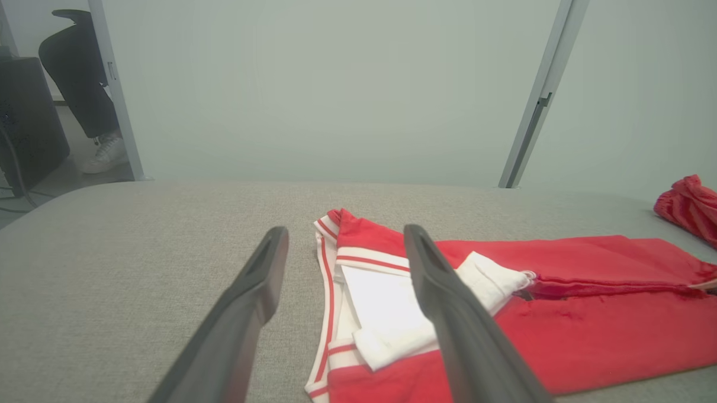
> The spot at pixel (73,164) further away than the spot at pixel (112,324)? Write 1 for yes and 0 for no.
1
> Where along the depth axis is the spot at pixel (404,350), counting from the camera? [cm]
~17.8 centimeters
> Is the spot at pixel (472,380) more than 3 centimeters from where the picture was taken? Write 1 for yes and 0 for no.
1
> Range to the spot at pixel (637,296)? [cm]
~26.0 centimeters
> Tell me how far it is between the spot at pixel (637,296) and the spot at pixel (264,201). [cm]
~41.2 centimeters
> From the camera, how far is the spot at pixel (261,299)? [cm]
~7.4 centimeters
